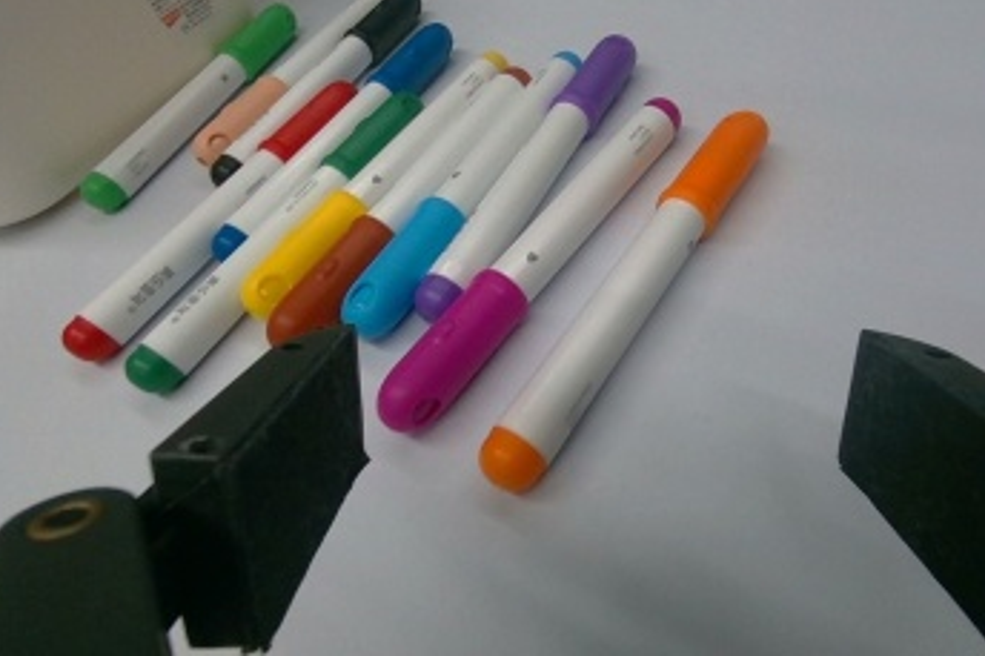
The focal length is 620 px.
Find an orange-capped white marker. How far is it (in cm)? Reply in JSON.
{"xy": [522, 445], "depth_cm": 13.8}
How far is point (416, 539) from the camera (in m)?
0.14
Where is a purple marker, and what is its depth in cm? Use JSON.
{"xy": [585, 98], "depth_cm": 21.6}
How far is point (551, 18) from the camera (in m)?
0.28
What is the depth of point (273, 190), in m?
0.21
